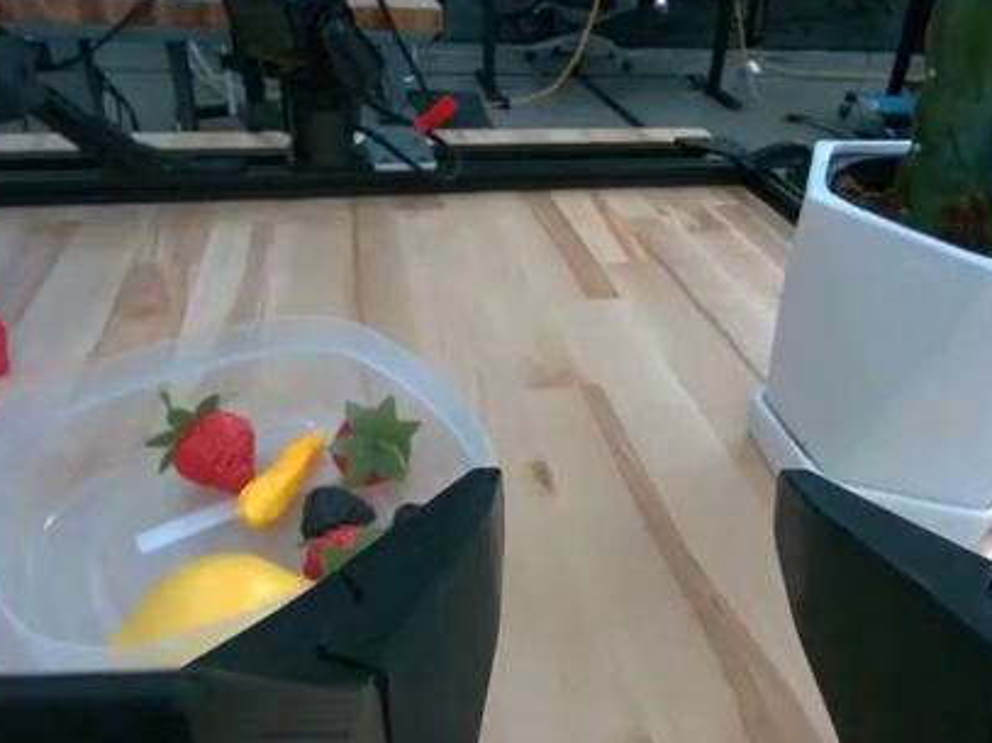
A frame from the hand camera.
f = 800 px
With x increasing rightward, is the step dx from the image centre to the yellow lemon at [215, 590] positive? no
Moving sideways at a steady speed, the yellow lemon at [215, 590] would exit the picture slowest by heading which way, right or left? right
